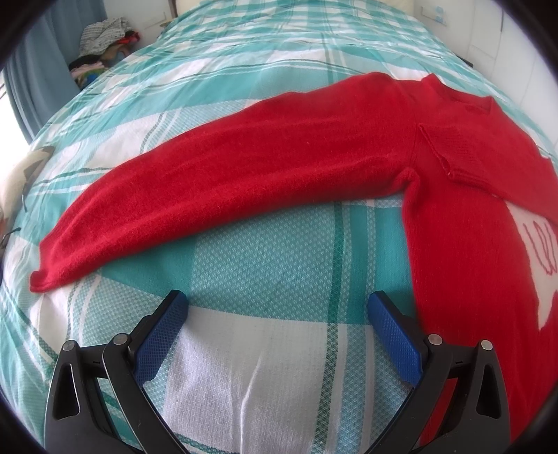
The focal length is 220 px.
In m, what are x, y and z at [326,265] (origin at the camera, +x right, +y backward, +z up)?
(0.024, -0.099, -0.016)

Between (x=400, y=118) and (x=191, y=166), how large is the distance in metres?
0.170

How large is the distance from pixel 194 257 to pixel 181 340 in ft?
0.140

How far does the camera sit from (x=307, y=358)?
0.077 m

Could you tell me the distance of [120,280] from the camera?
100 mm

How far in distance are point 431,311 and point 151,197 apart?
179 millimetres

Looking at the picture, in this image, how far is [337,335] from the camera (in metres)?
0.082

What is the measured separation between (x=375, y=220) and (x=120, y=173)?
18.8cm

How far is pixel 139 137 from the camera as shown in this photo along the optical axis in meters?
0.169

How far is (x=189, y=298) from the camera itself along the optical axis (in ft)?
0.311

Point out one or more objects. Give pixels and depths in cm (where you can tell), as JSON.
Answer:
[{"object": "blue curtain", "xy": [38, 70]}, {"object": "red knit sweater", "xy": [453, 217], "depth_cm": 9.9}]

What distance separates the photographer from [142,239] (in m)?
0.111

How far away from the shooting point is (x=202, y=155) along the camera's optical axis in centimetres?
13.7

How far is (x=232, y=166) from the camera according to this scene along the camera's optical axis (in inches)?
5.17

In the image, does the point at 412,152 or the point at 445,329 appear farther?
the point at 412,152

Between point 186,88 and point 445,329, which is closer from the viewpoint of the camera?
point 445,329

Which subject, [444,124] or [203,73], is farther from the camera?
[203,73]

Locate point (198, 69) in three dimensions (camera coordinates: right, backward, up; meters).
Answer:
(-0.113, -0.232, 0.236)
